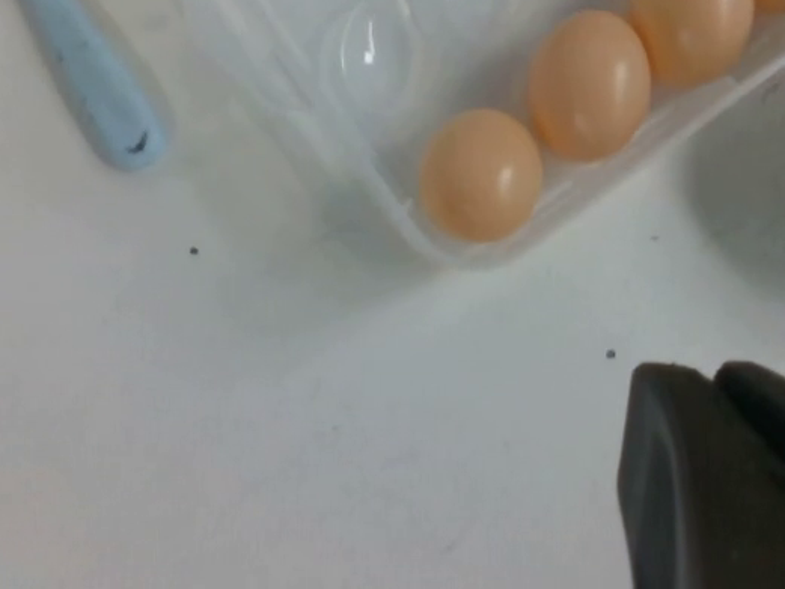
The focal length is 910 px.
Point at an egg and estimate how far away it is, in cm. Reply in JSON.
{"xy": [482, 173], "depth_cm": 30.9}
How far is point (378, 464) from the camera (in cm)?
35.8
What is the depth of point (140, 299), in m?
0.36
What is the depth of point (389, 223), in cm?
36.3
